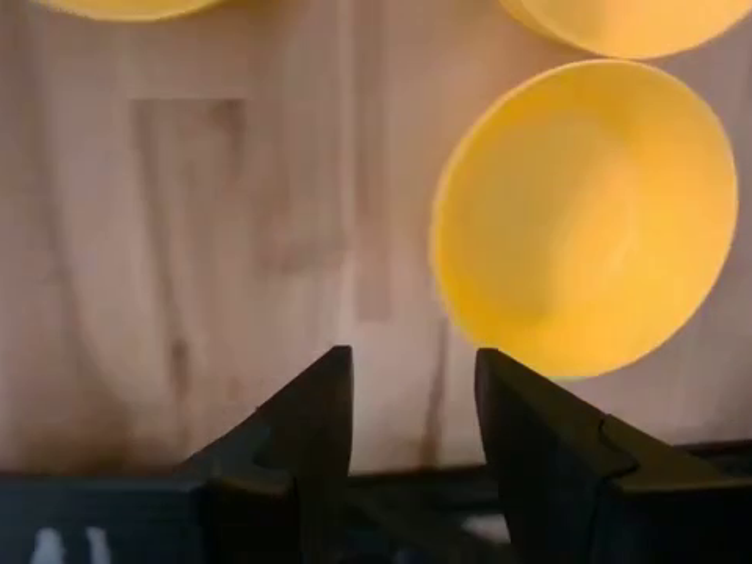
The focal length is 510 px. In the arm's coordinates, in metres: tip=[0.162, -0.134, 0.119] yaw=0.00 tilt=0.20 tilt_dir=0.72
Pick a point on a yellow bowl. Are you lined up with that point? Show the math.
Yellow bowl: at (585, 216)
Where the gripper would land: (355, 267)
Error right in the picture ≈ 0.112 m
Error up in the picture ≈ 0.022 m
Picture right, in the arm's axes = (cos(yaw), sin(yaw)) = (cos(0.00), sin(0.00)) = (1.000, 0.000)
Picture up, in the arm's axes = (-sin(yaw), cos(yaw)) = (0.000, 1.000)
Move = error right × picture right + error up × picture up = 0.112 × (1.000, 0.000) + 0.022 × (0.000, 1.000) = (0.112, 0.022) m
New position = tip + move = (0.162, -0.134) + (0.112, 0.022) = (0.274, -0.112) m
Length of the move = √(0.112² + 0.022²) = 0.114 m
Lined up (within 0.02 m)? 0.114 ≥ 0.02, so no
